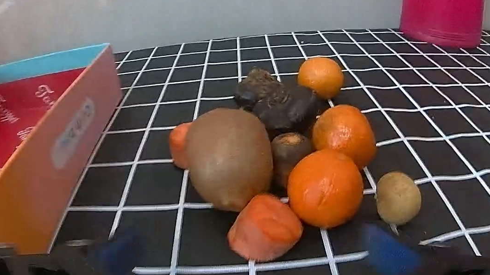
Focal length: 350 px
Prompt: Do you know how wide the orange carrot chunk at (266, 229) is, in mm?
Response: 30 mm

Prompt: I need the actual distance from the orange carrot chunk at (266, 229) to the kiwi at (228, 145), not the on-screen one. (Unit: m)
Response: 0.048 m

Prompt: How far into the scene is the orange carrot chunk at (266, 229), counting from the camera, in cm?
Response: 15.8 cm

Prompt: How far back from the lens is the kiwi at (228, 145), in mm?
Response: 179 mm

